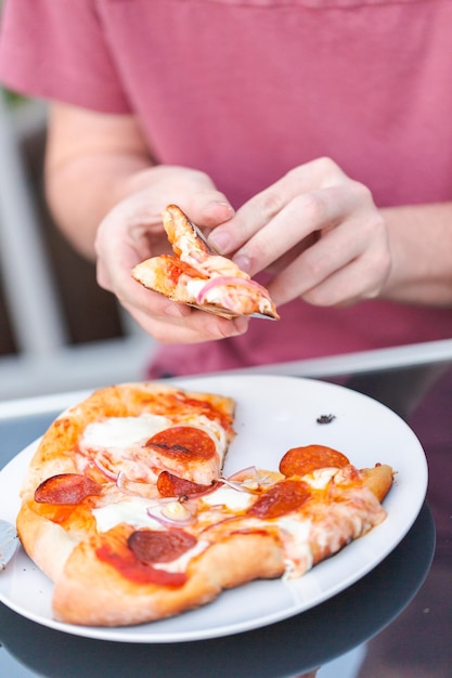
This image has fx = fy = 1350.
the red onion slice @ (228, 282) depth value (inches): 34
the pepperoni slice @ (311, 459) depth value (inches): 34
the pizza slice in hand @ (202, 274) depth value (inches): 34
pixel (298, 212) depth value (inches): 36
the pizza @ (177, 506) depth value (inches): 32
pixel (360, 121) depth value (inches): 46
